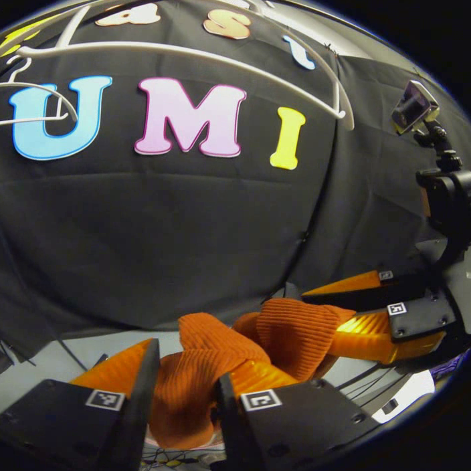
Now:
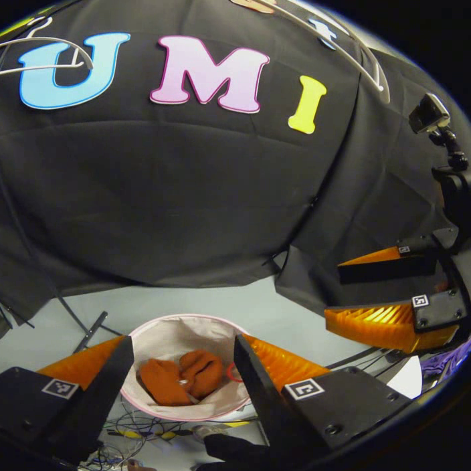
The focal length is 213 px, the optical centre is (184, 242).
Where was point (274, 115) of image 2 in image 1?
[255, 155]
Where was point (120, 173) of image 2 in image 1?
[112, 224]
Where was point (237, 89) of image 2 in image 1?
[216, 132]
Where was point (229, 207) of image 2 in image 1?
[220, 251]
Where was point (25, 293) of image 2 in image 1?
[26, 334]
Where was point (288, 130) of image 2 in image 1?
[271, 168]
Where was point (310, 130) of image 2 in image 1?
[293, 165]
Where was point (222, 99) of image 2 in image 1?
[203, 145]
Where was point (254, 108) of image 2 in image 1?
[235, 151]
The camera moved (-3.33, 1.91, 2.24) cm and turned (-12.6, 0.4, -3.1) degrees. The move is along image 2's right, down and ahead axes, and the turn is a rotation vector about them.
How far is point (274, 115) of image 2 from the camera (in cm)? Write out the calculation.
In image 1: (255, 155)
Lens distortion: too large to triangulate
Estimated depth ≈ 55.0 cm
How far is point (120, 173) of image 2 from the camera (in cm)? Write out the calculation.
In image 1: (112, 224)
Lens distortion: too large to triangulate
Estimated depth ≈ 59.5 cm
